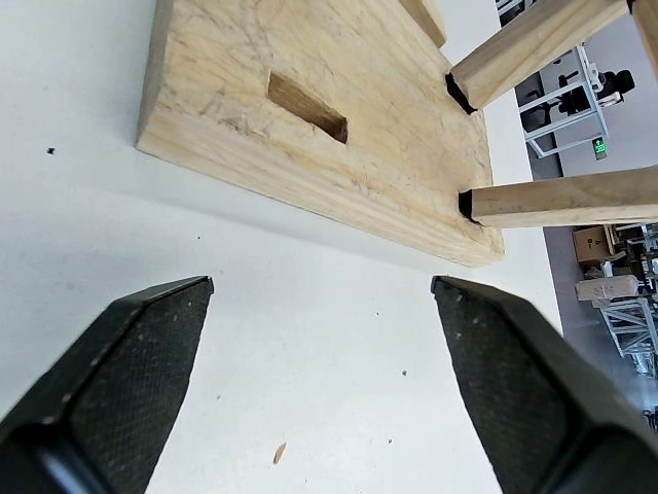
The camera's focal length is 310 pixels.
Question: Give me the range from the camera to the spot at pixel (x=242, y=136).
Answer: 3.6 in

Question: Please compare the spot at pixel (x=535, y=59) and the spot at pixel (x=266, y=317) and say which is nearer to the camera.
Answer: The spot at pixel (x=266, y=317)

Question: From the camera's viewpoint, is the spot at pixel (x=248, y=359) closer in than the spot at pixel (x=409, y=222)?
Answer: Yes

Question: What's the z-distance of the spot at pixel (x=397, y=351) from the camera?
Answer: 6.5 in

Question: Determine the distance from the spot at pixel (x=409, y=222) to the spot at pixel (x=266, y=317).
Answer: 3.3 in

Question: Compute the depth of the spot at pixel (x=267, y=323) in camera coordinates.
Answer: 4.6 in

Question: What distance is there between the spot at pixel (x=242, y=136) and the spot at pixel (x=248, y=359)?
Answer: 2.9 in

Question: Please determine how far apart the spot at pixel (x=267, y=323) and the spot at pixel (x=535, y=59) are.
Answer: 8.3 in

